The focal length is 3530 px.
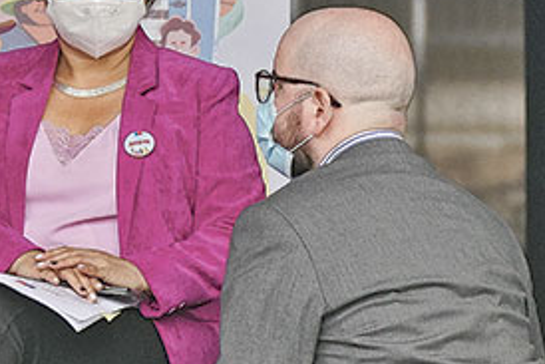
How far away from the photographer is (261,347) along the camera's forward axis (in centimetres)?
431

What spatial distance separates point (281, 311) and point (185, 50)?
321 centimetres

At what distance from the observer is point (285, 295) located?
4308 mm

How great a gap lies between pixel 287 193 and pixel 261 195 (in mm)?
1422

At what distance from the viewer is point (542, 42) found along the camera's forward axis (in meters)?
13.5

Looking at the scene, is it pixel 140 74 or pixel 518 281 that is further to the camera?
pixel 140 74

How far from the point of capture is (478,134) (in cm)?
1419

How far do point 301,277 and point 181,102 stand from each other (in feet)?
5.32

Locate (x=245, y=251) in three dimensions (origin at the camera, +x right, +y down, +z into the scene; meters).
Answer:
(-0.03, 0.09, 4.44)

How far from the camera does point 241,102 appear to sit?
7432mm

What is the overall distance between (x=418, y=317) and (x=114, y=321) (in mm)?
1338

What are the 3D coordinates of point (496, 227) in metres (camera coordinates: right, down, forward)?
(0.29, 0.06, 4.53)

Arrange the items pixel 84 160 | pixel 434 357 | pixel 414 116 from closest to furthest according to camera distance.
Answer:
pixel 434 357 → pixel 84 160 → pixel 414 116

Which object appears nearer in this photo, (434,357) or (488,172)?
(434,357)

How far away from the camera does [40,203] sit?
230 inches

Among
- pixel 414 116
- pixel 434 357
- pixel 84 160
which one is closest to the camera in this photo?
pixel 434 357

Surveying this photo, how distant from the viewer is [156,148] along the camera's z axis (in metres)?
5.80

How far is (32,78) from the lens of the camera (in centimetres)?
599

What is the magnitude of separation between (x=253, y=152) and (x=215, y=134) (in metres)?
0.12

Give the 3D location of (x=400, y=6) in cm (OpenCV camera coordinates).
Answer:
(50, -69, 1393)

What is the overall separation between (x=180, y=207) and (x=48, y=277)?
1.34ft

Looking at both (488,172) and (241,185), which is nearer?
(241,185)

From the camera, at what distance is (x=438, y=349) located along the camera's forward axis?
13.9 feet
